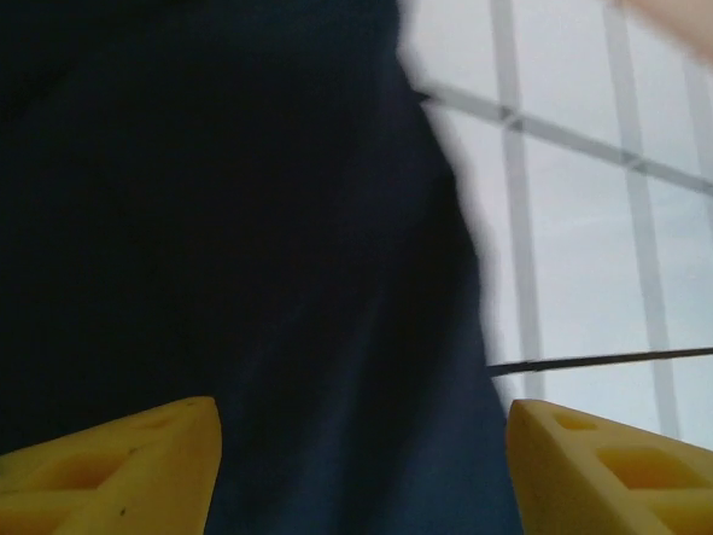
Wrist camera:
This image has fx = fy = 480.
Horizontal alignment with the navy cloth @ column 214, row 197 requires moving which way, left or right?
I'm going with left.

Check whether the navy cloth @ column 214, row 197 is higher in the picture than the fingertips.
Yes.

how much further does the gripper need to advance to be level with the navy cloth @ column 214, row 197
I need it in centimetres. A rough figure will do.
About 4 cm, forward only.

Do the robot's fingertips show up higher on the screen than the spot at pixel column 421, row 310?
No.

